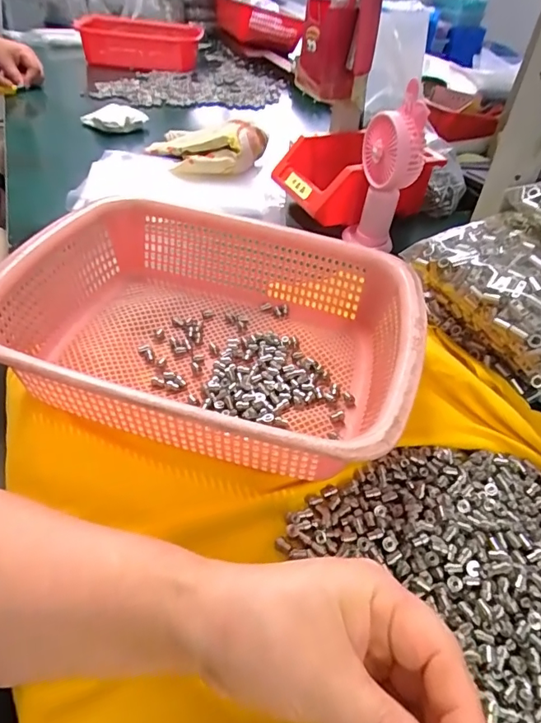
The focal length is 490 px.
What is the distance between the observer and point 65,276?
1.311ft

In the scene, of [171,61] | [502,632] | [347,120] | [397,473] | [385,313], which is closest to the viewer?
[502,632]

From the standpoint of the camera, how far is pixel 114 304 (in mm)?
439

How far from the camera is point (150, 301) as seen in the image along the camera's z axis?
0.452m

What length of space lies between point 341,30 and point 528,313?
43.7cm

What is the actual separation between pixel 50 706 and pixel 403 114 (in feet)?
1.735

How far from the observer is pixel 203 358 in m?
0.403

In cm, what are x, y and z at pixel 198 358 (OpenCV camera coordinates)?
(-5.9, -0.3, 40.3)

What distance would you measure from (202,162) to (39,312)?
14.21 inches

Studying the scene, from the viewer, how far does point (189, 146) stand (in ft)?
2.157

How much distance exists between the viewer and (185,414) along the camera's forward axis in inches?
10.51

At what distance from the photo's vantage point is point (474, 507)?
32.1cm

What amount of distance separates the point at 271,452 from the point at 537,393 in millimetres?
243

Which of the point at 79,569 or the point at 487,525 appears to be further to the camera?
the point at 487,525

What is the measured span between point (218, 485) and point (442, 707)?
0.606 ft

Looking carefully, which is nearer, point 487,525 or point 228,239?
point 487,525

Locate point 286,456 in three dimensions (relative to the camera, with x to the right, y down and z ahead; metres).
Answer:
(0.010, 0.057, 0.297)

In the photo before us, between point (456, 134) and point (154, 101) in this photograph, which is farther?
point (154, 101)

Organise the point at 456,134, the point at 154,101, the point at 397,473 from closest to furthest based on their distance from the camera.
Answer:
1. the point at 397,473
2. the point at 456,134
3. the point at 154,101

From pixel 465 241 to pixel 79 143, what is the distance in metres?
0.766

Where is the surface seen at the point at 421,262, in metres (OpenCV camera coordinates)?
(0.132, -0.086, 0.425)

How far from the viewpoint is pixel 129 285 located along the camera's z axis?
1.505 ft

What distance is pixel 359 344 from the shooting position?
1.396ft
